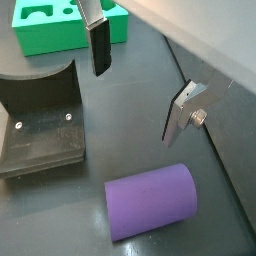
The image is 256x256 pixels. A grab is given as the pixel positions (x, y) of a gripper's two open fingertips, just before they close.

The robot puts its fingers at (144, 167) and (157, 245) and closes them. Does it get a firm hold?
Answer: Yes

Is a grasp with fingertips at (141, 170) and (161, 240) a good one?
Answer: Yes

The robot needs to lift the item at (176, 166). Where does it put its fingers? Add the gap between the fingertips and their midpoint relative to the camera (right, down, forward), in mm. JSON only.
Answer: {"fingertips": [[140, 169], [156, 244]], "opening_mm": 69, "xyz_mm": [28, 70, 193]}

